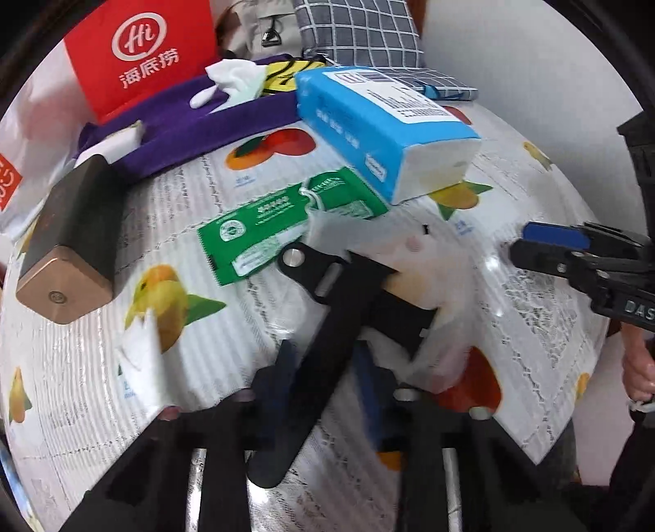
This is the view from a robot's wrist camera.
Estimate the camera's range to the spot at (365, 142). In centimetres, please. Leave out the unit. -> 15.3
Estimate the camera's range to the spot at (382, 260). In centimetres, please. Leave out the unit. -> 14.3
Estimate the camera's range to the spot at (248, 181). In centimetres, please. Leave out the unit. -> 18.4
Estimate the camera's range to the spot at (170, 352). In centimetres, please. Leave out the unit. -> 12.3
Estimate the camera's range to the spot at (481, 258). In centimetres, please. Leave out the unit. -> 15.3
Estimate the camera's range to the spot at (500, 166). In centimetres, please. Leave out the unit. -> 21.1
